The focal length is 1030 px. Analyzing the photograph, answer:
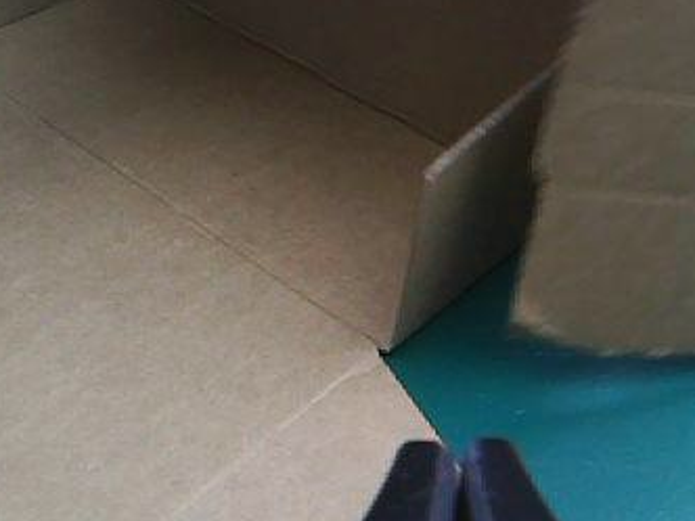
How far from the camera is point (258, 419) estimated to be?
1.091ft

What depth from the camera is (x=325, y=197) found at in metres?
0.41

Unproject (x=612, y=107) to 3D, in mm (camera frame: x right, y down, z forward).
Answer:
(70, -41, 269)

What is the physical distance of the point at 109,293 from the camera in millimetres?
379

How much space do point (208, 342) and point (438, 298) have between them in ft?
0.26

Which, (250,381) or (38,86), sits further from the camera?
(38,86)

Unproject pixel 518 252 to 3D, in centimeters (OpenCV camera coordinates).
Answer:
(6.3, -0.3, 38.0)

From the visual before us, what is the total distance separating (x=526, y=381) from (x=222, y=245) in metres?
0.13

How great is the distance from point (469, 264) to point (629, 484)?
3.71 inches

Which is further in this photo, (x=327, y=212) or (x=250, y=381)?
(x=327, y=212)

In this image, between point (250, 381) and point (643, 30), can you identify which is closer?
point (643, 30)

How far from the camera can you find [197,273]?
1.258ft

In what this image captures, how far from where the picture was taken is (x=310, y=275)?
1.244 ft

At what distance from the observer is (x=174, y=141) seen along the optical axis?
1.457 feet

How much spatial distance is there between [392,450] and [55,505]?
0.10m

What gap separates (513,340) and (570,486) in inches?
2.38

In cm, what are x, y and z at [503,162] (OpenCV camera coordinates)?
(5.1, -3.2, 33.2)

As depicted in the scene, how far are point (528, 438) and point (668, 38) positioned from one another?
0.13m

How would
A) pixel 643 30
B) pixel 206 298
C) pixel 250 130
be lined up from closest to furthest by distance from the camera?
pixel 643 30
pixel 206 298
pixel 250 130

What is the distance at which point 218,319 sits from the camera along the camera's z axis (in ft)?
1.20

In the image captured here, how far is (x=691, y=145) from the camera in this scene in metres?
0.28

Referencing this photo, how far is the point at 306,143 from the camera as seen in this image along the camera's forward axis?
0.44 meters

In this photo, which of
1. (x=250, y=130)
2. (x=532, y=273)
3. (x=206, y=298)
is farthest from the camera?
(x=250, y=130)
